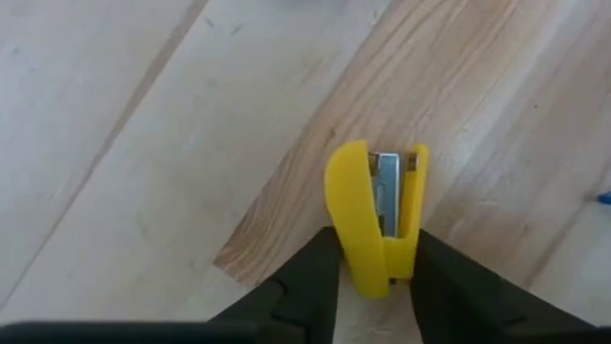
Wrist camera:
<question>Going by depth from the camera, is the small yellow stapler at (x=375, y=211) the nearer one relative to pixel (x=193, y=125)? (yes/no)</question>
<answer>Yes</answer>
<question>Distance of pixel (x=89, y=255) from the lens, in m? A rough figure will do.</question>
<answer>Estimated at 0.12 metres.</answer>
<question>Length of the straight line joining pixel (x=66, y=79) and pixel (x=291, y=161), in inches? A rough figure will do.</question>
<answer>Close to 3 inches.</answer>
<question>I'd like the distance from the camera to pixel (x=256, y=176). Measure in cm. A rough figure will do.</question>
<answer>Around 11 centimetres.</answer>
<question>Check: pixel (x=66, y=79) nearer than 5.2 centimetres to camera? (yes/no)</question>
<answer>No</answer>
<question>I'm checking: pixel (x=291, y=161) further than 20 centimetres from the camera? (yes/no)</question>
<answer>No</answer>
